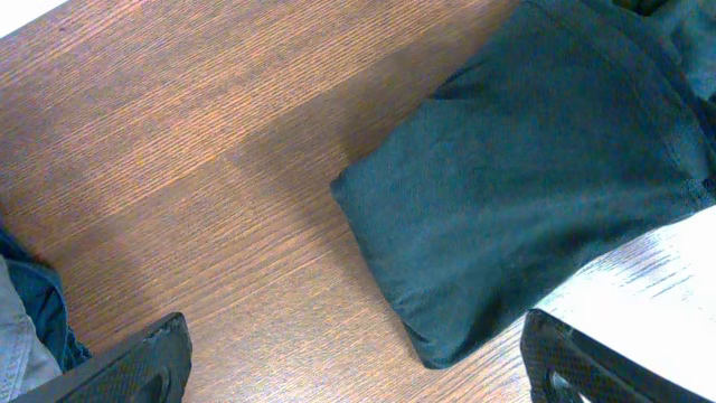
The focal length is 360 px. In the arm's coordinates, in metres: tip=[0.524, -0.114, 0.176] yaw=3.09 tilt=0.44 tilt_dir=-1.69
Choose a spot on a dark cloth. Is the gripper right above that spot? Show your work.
Dark cloth: pixel (36, 279)
Spot straight below the gripper: (350, 242)
Error right in the image ≈ -0.217 m
Error up in the image ≈ -0.025 m
Image right, in the arm's axes = (cos(yaw), sin(yaw)) = (cos(3.09), sin(3.09)) = (-0.999, 0.052)
Image up, in the arm's axes = (-sin(yaw), cos(yaw)) = (-0.052, -0.999)
Move = error right * image right + error up * image up = -0.217 * (-0.999, 0.052) + (-0.025) * (-0.052, -0.999) = (0.218, 0.014) m
New position = tip + move = (0.524, -0.114) + (0.218, 0.014) = (0.742, -0.100) m
Distance to move = sqrt(0.218^2 + 0.014^2) = 0.218 m
Lined up (within 0.02 m)? 0.218 >= 0.02, so no
